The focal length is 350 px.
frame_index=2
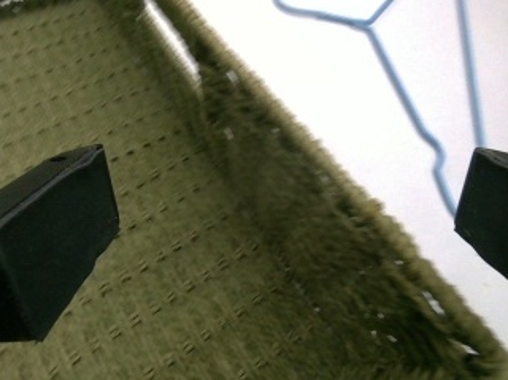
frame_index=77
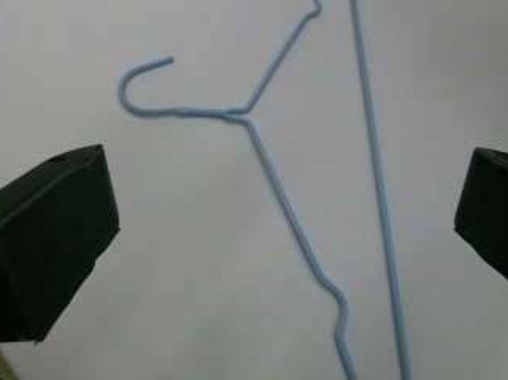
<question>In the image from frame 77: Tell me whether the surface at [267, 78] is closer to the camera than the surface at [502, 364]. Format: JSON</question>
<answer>{"answer": false}</answer>
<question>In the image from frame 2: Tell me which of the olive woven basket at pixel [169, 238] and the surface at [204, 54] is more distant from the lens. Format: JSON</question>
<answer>{"answer": "olive woven basket at pixel [169, 238]"}</answer>
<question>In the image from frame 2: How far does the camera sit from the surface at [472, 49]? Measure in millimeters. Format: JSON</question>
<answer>{"answer_mm": 339}</answer>
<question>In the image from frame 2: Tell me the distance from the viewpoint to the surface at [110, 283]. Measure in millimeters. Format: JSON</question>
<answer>{"answer_mm": 196}</answer>
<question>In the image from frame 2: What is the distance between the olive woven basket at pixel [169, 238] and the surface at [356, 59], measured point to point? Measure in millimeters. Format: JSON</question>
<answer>{"answer_mm": 234}</answer>
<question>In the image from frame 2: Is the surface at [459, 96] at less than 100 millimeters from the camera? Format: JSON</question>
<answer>{"answer": false}</answer>
